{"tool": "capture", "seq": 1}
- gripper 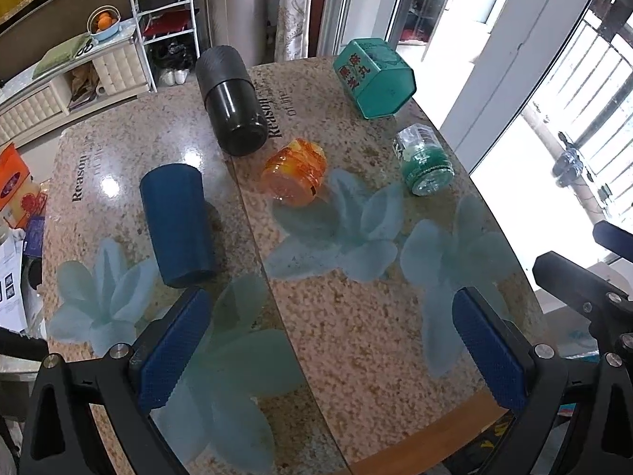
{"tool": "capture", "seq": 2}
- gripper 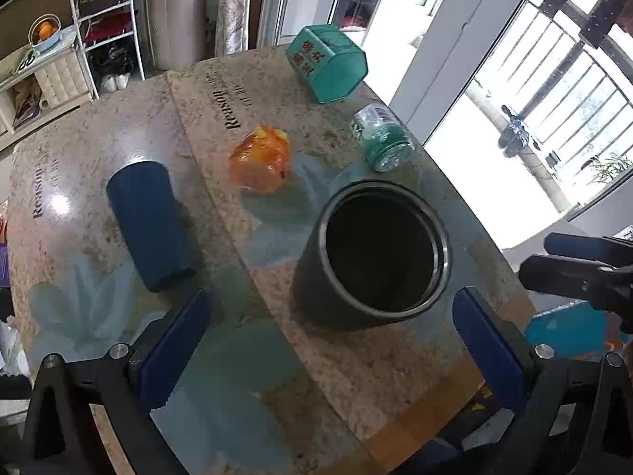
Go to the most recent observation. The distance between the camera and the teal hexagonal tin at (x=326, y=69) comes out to 377 mm.
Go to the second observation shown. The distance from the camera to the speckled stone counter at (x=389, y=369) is 275 mm.
